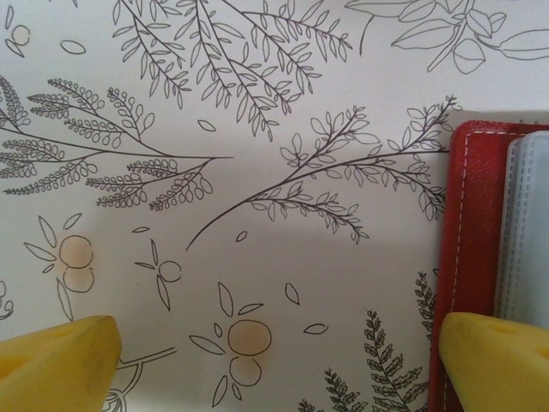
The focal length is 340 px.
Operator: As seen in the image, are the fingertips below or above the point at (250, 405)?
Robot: above
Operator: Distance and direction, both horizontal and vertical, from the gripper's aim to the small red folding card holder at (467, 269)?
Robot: right: 5 cm; up: 2 cm
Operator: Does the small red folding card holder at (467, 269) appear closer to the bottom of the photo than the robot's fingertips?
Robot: no
